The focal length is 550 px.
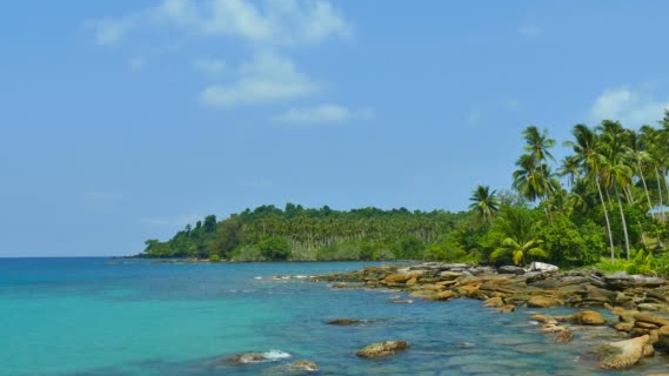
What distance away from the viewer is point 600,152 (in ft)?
192

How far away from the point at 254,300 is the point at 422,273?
25095mm

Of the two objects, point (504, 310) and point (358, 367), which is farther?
point (504, 310)

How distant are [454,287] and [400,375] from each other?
115 feet

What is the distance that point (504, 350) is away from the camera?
75.3 feet

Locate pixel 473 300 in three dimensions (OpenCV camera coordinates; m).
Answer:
(11.44, 9.26, 45.81)

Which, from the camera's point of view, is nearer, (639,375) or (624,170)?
(639,375)

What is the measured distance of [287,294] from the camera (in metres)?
55.2

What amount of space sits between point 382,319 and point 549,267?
3257cm

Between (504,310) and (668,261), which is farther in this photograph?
(668,261)

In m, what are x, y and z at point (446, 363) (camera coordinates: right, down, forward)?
(4.21, 6.63, 20.93)

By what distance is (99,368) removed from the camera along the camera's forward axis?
72.8ft

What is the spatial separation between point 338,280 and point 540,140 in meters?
32.7

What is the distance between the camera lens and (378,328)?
30335 mm

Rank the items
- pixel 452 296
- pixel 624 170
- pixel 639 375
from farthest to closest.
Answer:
pixel 624 170 > pixel 452 296 > pixel 639 375

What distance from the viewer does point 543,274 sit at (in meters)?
56.1

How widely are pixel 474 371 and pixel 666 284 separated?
33216 millimetres

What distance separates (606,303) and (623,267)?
2026 cm

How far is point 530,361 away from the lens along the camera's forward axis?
20.6 m

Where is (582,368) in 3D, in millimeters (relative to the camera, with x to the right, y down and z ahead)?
(8508, 6192, 19084)

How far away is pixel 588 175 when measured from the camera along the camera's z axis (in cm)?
5933

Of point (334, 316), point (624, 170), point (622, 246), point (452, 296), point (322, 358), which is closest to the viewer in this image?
point (322, 358)

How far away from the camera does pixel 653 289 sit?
4234cm
